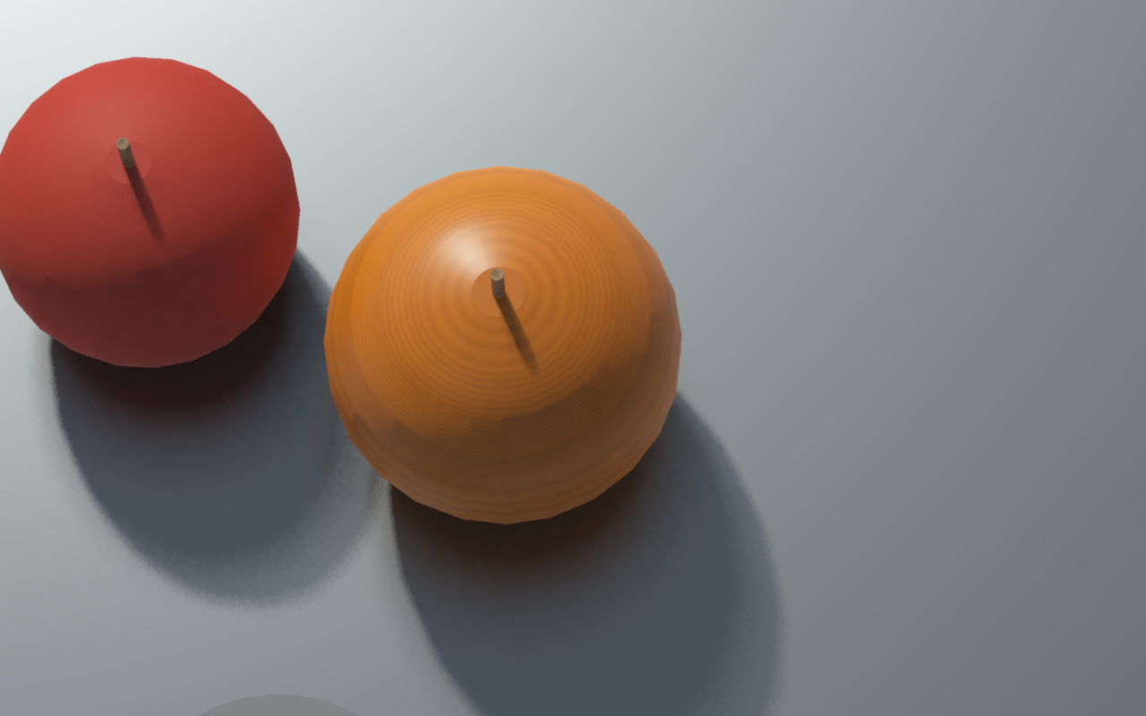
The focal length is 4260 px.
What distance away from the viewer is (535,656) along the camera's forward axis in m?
0.856

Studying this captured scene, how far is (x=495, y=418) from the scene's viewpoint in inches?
31.91

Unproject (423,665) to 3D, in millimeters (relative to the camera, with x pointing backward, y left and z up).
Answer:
(-856, 30, -62)

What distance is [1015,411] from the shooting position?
87.1 cm

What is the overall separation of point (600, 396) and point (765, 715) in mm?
81

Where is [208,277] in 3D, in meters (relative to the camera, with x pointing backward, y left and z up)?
(-0.832, 0.071, 0.016)

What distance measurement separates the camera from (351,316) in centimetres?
82.3

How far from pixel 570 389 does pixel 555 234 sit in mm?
31

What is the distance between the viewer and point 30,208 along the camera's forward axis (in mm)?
833

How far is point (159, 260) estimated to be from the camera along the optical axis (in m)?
0.828

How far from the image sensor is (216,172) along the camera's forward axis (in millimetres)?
832

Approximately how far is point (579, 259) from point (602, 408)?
0.095 ft

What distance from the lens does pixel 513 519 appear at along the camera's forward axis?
834mm

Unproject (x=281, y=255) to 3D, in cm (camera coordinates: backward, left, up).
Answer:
(-84.7, 5.8, 2.0)

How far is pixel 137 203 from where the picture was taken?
0.827 metres

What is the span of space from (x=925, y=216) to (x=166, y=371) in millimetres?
160

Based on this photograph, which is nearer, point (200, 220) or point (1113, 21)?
point (200, 220)

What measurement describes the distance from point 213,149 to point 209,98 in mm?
13

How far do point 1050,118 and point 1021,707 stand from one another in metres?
0.127
